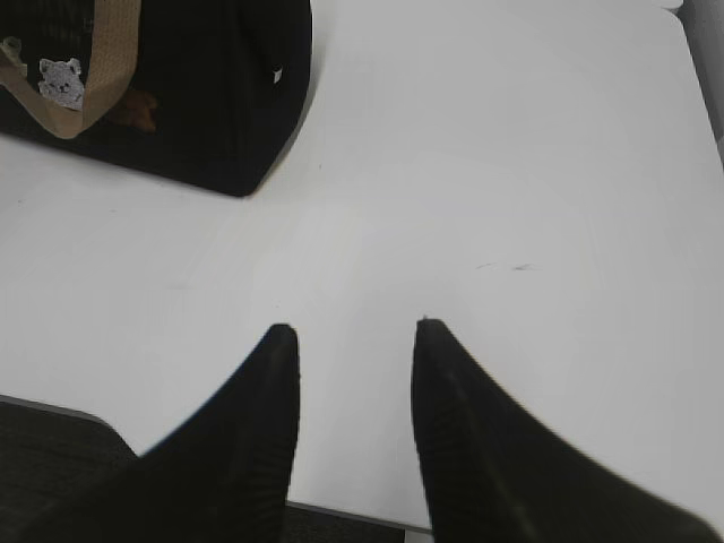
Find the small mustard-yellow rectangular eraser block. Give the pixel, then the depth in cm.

I can't tell, because I don't see any small mustard-yellow rectangular eraser block.

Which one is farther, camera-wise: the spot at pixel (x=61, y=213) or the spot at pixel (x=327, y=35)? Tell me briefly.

I'd go with the spot at pixel (x=327, y=35).

